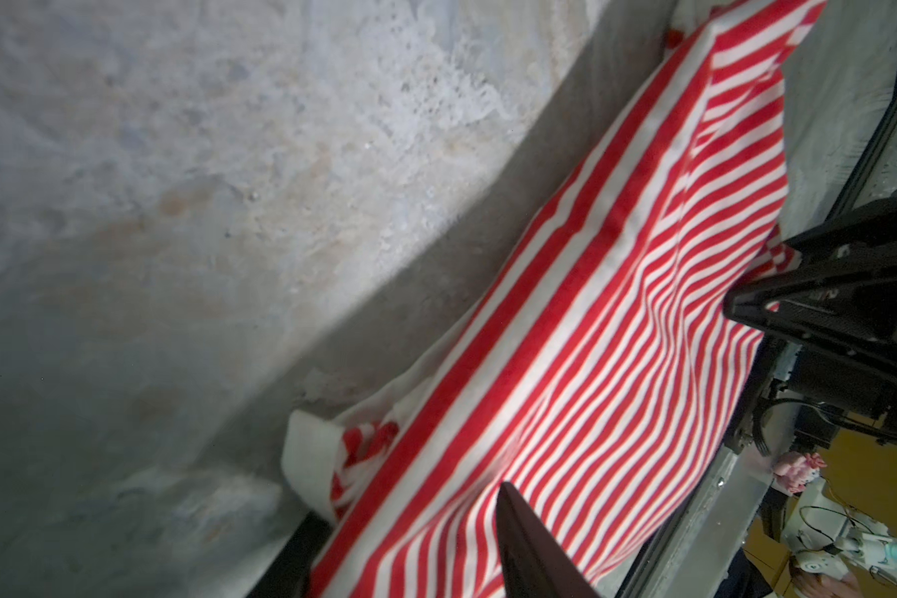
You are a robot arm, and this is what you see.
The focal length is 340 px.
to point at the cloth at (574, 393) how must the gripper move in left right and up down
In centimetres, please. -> 5.5 centimetres to the right; 0.5 centimetres up
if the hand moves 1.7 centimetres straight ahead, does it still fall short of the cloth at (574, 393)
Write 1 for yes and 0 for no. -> 1
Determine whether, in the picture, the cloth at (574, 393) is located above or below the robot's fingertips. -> above
